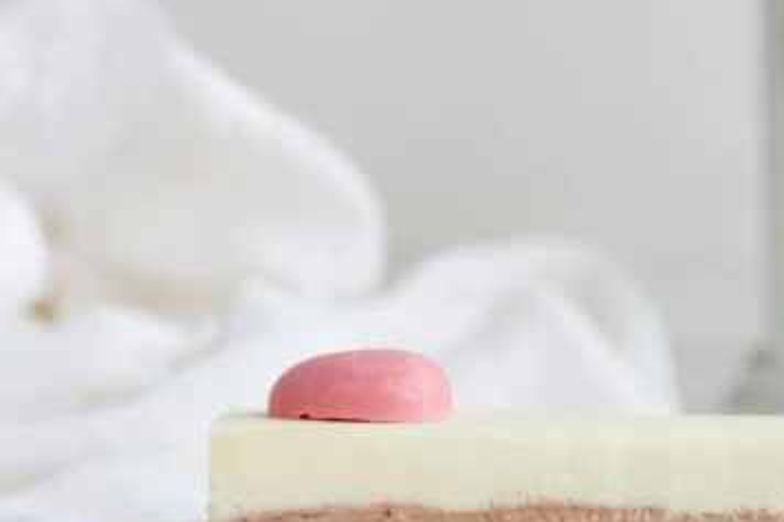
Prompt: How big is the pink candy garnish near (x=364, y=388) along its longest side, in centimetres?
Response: 2.4 cm

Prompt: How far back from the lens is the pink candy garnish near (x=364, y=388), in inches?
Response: 17.2 in

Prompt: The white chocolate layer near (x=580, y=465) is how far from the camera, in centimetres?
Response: 43.4 cm

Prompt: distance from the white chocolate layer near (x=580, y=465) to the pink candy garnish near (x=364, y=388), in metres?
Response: 0.030 m

